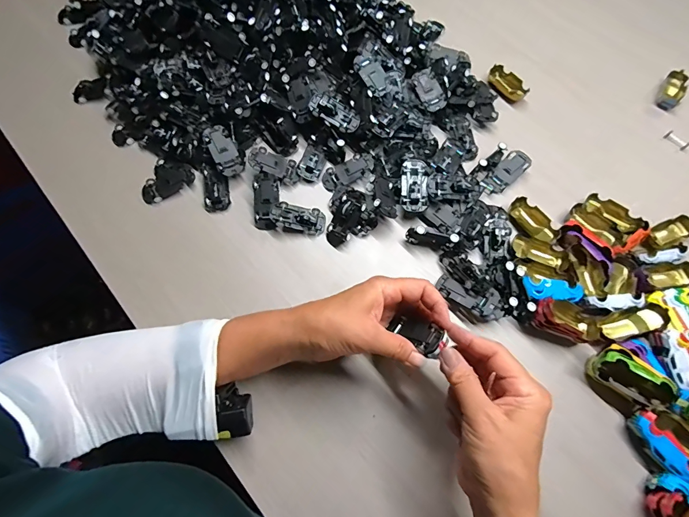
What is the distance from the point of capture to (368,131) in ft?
1.474

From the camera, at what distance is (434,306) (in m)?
0.318

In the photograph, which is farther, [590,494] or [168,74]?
[168,74]

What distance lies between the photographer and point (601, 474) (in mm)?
350

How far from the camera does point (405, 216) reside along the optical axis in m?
0.439

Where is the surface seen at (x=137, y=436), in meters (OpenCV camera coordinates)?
(-0.184, 0.158, 0.318)

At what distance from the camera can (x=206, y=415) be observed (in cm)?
30.6

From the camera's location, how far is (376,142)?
1.503 feet

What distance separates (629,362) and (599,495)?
0.440 ft

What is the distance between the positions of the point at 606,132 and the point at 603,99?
0.072 metres

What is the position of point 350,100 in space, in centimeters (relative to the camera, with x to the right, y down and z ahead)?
(0.8, -20.9, 47.2)

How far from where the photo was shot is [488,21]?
1.954ft

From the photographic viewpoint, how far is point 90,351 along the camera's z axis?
0.316 meters

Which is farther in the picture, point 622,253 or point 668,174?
point 668,174

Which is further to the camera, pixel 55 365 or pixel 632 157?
pixel 632 157

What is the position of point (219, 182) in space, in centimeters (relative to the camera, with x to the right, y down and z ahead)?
(-15.4, -9.4, 44.2)

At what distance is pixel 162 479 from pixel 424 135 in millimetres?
438

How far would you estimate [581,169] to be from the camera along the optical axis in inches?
18.38

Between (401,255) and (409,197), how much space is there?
70 mm

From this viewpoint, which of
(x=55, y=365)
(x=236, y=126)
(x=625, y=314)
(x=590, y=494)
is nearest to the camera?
(x=55, y=365)

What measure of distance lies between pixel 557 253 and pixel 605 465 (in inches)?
8.72

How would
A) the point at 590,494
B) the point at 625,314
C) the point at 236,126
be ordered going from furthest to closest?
the point at 236,126 > the point at 625,314 > the point at 590,494

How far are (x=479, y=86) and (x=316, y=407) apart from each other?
46.9cm
